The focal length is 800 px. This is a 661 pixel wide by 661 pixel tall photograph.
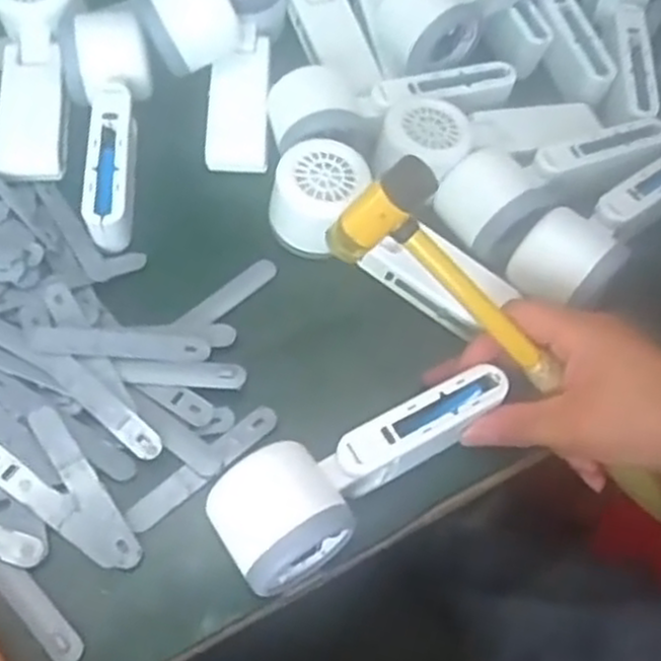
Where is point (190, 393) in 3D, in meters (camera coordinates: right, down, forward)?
(-0.077, 0.035, 0.437)

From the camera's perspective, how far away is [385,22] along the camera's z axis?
525 mm

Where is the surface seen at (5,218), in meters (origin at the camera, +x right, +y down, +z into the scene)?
(-0.193, -0.067, 0.474)

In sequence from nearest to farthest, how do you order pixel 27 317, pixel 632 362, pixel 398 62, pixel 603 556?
pixel 632 362 < pixel 27 317 < pixel 398 62 < pixel 603 556

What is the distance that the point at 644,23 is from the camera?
557 millimetres

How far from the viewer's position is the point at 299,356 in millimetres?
472

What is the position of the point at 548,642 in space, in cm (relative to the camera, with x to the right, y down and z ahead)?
(15.8, 22.6, 58.0)

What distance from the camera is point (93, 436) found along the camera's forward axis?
0.43 meters

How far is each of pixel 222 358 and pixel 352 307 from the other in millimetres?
87

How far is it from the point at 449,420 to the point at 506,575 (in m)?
0.28

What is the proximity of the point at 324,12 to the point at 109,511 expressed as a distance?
0.36m

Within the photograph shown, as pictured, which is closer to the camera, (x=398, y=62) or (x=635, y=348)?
(x=635, y=348)

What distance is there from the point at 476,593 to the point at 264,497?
0.33m

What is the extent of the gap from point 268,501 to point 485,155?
25.6 centimetres

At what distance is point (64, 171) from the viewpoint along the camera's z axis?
1.667 feet

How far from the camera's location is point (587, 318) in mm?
410

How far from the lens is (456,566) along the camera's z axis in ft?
2.11

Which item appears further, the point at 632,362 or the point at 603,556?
the point at 603,556

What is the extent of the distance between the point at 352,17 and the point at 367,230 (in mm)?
239

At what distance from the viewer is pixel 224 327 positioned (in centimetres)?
46.0

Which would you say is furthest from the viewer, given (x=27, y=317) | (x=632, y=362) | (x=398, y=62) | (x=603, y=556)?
(x=603, y=556)

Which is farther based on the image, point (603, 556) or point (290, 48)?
point (603, 556)

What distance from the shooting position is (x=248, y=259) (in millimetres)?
498
